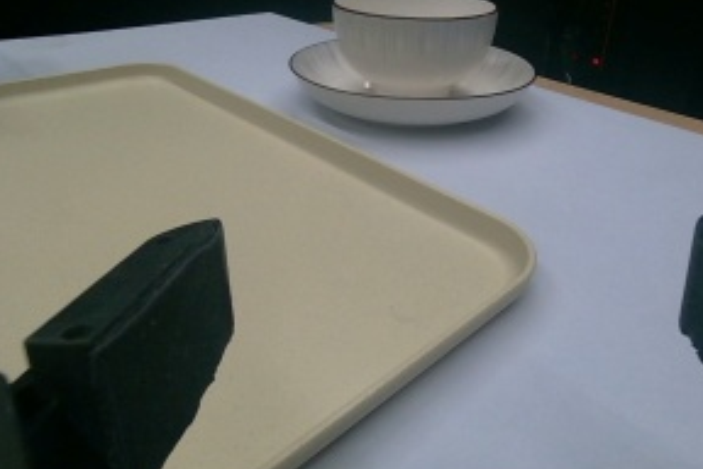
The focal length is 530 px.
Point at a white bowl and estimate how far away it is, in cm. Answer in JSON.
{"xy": [416, 32], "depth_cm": 33.4}
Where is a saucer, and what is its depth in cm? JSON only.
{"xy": [469, 106], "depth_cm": 33.4}
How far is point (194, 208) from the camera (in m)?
0.255
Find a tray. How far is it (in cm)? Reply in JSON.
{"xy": [52, 167], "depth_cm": 28.3}
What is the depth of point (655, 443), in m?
0.156
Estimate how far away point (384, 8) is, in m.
0.415
